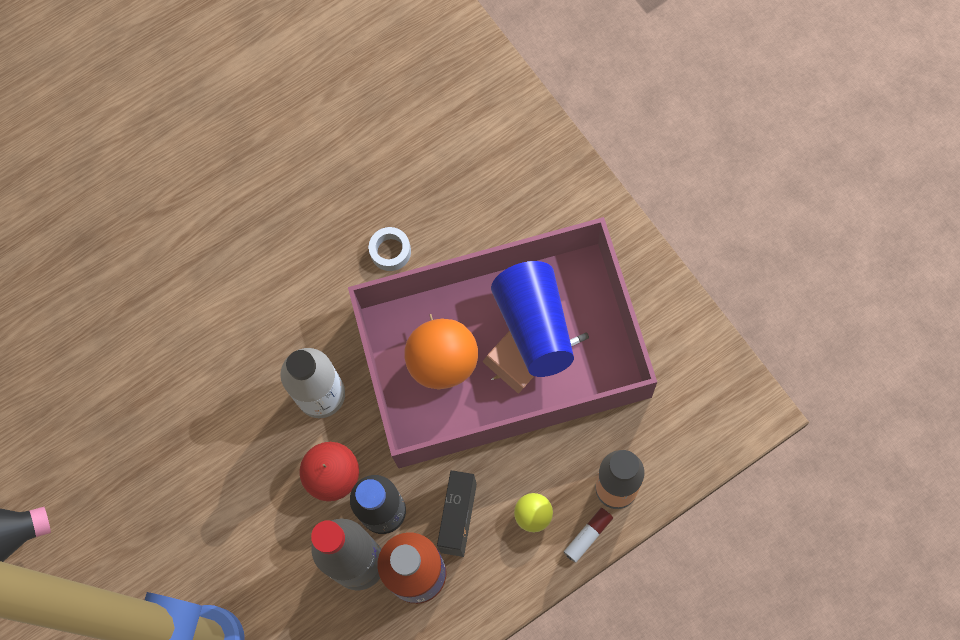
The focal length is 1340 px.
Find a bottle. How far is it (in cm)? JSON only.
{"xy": [346, 553], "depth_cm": 132.1}
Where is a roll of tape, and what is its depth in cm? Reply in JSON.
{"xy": [384, 236], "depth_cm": 159.1}
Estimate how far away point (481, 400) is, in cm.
154.1
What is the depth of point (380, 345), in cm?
156.4
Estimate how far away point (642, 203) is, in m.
2.607
